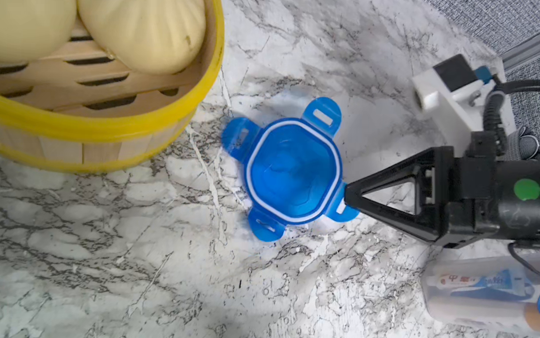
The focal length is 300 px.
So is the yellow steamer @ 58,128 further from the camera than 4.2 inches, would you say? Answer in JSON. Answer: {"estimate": true}
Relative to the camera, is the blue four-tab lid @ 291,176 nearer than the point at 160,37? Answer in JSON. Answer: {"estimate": false}
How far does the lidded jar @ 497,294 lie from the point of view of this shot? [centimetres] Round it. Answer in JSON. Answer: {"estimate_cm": 27}
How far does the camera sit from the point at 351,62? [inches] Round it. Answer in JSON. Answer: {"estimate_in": 14}
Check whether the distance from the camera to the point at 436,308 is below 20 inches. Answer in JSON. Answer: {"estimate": true}
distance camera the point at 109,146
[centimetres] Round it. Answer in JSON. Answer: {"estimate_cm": 16}
